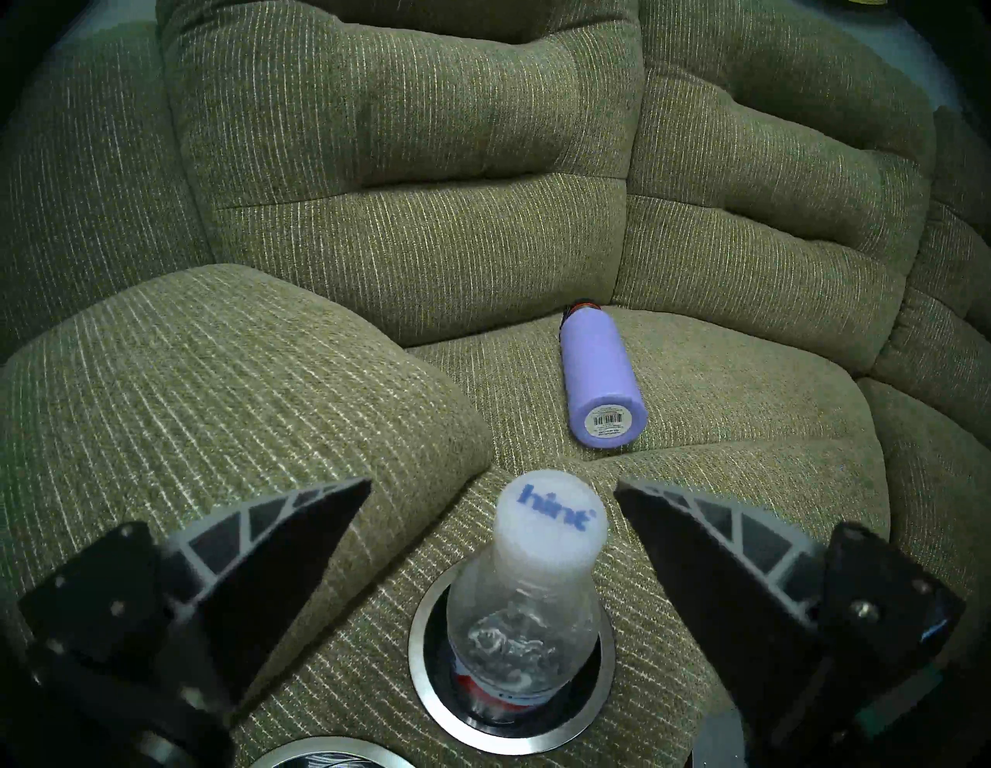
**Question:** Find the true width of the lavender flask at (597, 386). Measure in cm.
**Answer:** 7.1

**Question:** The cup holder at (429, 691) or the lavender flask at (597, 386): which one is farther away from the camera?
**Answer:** lavender flask

